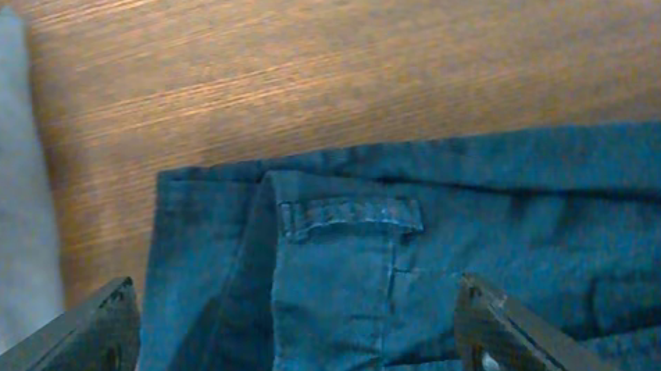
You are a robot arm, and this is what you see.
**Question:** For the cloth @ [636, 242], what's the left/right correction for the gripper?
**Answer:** Right by 0.142 metres.

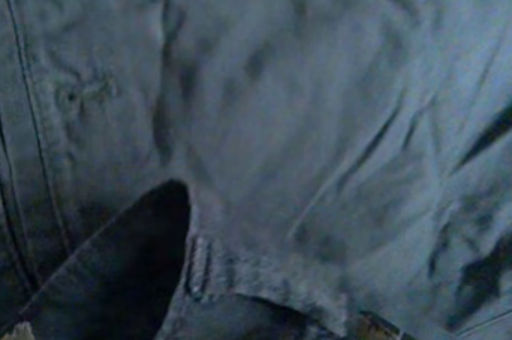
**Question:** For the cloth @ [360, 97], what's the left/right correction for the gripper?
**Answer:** Right by 0.069 metres.

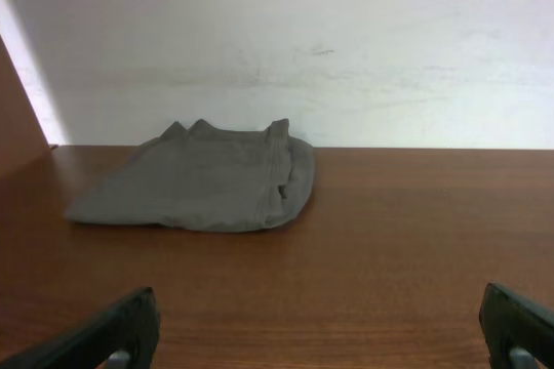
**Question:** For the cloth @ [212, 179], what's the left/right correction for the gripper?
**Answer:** Left by 0.155 metres.

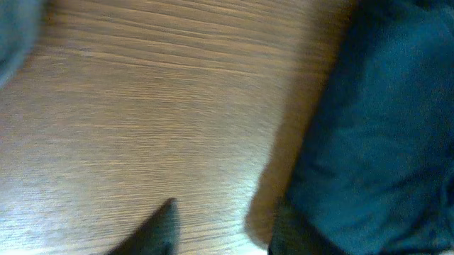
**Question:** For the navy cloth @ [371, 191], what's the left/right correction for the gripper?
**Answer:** Right by 0.134 metres.

